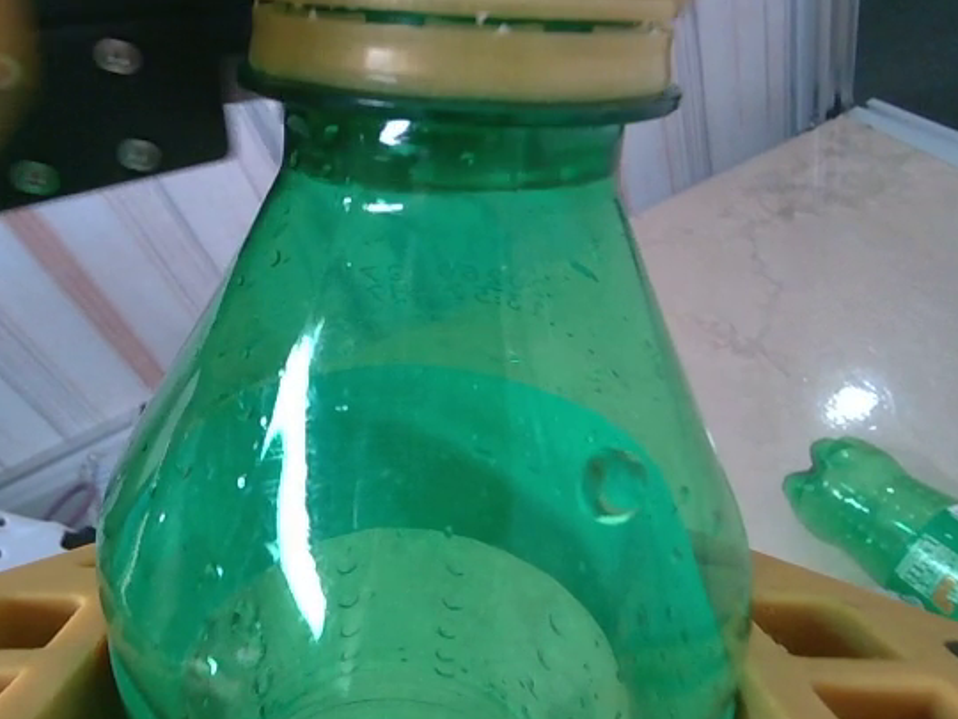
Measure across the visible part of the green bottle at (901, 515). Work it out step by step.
Actual size ≈ 5.5 cm
Opposite edges: (867, 573), (921, 483)
Size in the image = √((921 - 867)² + (573 - 483)²) = 105 px
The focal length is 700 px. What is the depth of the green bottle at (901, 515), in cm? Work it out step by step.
Distance = focal length · actual size / size in the image = 700 · 5.5 / 105 = 36.7 cm
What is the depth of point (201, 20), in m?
0.108
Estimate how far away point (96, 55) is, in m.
0.102
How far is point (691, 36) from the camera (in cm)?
67.3
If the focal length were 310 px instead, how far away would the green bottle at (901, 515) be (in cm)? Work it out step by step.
Distance = focal length · actual size / size in the image = 310 · 5.5 / 105 = 16.2 cm
